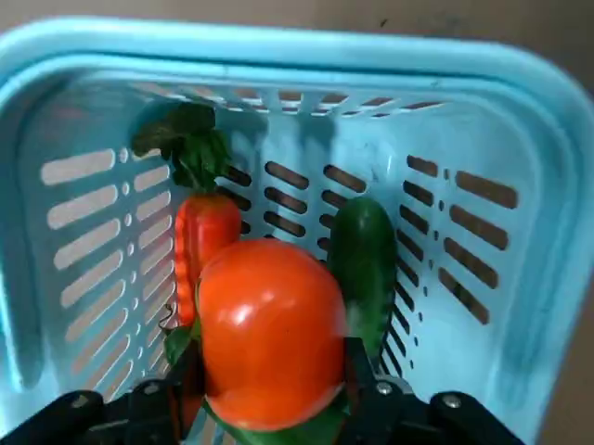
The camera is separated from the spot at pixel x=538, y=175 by 120 mm.
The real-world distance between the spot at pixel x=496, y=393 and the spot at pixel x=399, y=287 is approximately 103 mm.
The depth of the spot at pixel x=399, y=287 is 244 mm.
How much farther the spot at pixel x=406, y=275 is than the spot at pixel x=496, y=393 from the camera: 89 mm.
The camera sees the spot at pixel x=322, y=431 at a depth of 226 mm.
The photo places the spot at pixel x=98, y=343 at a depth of 166 mm.
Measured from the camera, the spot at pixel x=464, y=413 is 94 mm away.
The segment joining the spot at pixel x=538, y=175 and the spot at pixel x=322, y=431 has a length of 193 mm.
